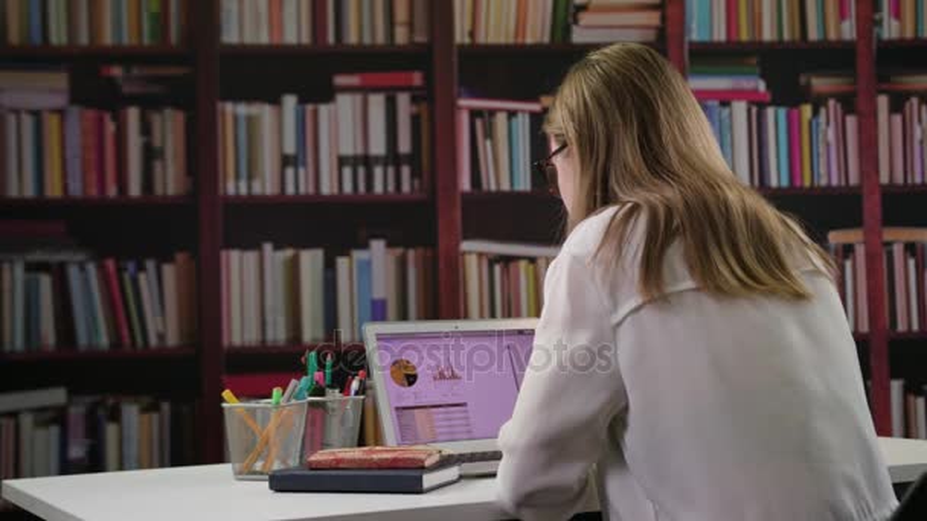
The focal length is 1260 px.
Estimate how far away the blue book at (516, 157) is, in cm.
392.6
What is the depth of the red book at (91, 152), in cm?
378.1
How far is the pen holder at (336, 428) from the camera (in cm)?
195.9
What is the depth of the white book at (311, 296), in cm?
383.4
